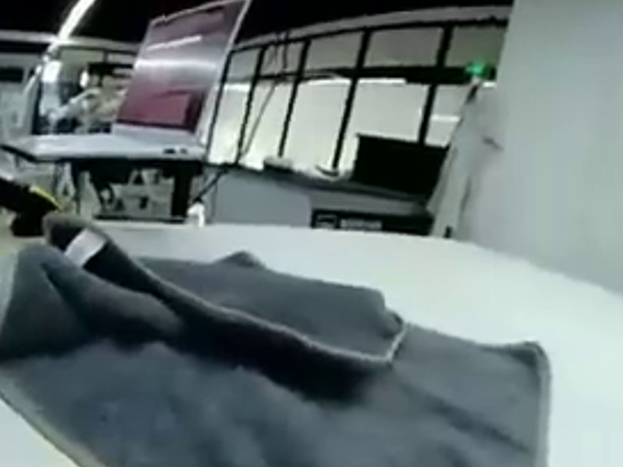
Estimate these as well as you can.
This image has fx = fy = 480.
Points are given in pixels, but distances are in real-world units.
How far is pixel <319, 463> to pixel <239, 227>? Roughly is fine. About 0.7 m
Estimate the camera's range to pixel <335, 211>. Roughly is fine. About 2.7 m
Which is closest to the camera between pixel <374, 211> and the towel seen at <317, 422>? The towel seen at <317, 422>
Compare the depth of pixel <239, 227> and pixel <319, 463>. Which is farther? Pixel <239, 227>
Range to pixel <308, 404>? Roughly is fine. About 0.3 m
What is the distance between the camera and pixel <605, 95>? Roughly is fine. About 2.5 m
